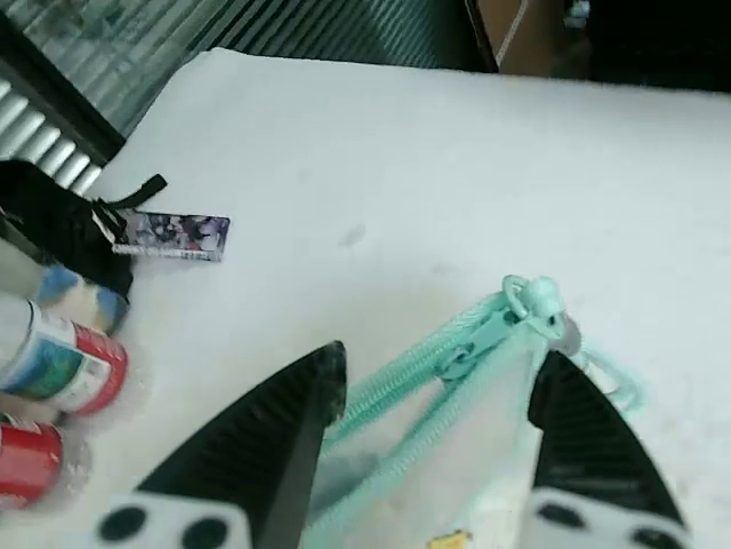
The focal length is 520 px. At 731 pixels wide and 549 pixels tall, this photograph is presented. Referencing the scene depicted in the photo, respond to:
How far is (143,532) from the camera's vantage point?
7.2cm

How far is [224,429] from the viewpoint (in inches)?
3.89

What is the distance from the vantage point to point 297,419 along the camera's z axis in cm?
10.4

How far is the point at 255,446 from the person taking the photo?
0.095 m

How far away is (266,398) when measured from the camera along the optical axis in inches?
4.33

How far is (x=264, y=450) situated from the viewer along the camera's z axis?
9.5cm
